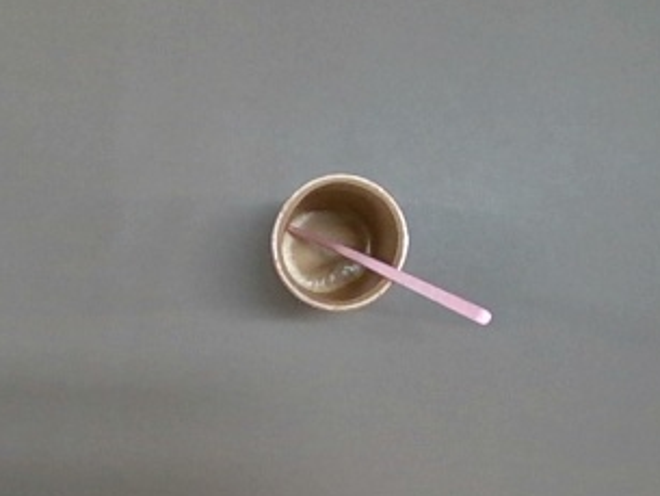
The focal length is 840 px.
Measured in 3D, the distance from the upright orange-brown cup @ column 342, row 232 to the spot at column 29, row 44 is 26.6cm.
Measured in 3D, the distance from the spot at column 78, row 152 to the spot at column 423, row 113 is 25.3cm.
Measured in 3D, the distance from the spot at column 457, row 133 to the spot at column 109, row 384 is 31.8cm.
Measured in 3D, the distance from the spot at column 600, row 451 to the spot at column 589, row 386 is 5.1cm.
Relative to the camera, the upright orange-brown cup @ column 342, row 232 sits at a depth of 61.0cm.
